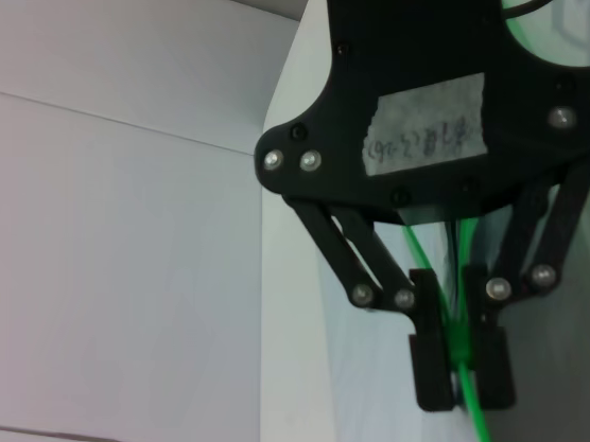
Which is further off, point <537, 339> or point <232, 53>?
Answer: Point <232, 53>
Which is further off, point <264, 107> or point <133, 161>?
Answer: Point <264, 107>
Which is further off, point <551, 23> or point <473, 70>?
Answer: Point <551, 23>
